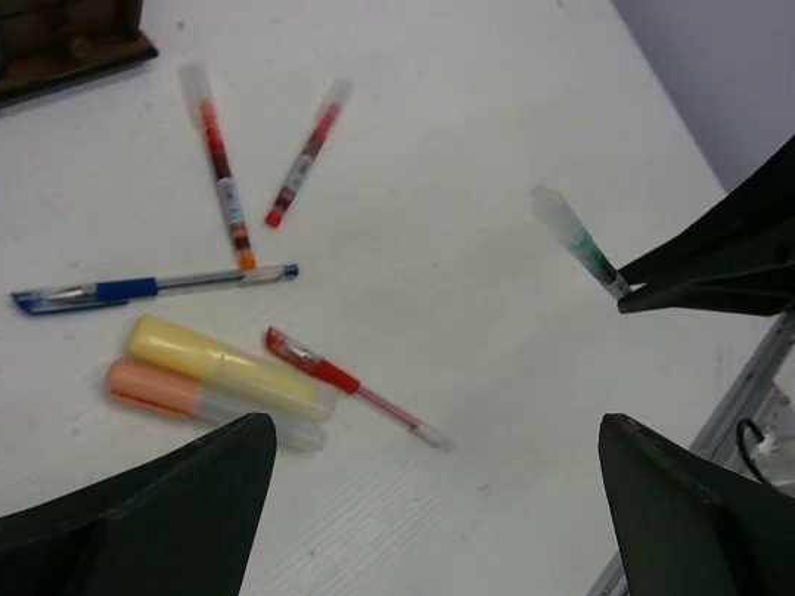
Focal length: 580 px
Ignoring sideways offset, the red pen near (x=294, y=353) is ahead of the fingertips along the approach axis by 0.14 m.
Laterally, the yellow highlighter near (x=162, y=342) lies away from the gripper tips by 0.15 m to the left.
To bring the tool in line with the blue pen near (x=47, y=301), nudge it left.
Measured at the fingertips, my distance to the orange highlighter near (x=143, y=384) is 0.21 m.
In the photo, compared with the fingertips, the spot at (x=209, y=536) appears lower.
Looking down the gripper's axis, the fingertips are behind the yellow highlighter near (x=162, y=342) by 0.12 m.
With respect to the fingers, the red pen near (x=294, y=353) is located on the left.
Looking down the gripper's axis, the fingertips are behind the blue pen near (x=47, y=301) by 0.12 m.
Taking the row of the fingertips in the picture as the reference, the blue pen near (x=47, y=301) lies above it.
